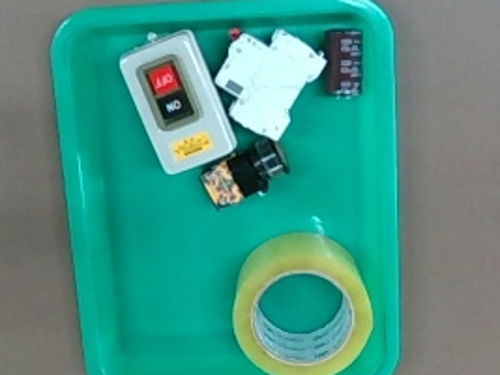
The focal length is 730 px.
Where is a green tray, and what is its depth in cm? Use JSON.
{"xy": [158, 257], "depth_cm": 61.8}
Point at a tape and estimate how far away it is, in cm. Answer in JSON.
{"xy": [304, 357], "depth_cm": 59.4}
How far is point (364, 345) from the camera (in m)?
0.580
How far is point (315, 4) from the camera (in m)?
0.553
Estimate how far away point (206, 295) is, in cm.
62.5
